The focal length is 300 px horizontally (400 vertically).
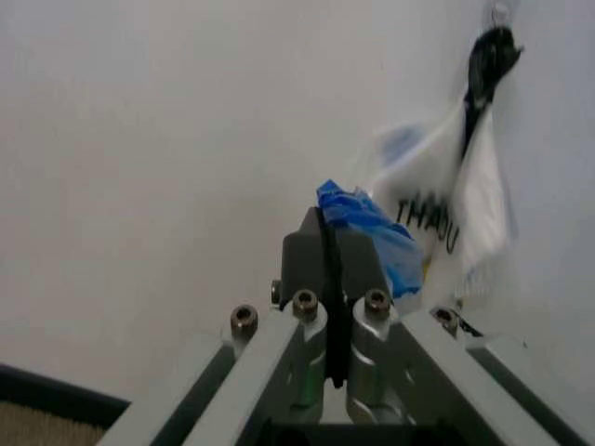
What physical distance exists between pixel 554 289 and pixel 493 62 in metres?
0.301

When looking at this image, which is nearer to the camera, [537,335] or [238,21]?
[238,21]

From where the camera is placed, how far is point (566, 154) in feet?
1.409

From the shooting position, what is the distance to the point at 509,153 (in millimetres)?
427

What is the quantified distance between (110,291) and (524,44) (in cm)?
64.6

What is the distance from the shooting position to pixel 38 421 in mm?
487

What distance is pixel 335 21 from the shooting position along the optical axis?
384 millimetres

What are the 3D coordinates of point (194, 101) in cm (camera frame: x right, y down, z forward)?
(-13.7, -12.5, 40.2)

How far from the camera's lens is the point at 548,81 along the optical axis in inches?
15.97

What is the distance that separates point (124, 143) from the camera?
16.23 inches

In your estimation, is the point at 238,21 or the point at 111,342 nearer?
the point at 238,21

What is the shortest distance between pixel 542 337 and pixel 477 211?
0.937 ft

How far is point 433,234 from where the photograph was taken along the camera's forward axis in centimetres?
42.3

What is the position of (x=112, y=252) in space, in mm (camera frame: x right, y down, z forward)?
(-275, 30, 448)

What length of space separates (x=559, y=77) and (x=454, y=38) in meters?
0.153

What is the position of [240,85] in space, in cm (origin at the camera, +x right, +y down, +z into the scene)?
(-7.5, -14.0, 39.8)

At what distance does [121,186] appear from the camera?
0.425 metres

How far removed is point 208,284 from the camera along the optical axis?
0.463 metres

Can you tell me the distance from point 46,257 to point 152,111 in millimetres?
243

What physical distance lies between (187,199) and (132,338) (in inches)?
8.01
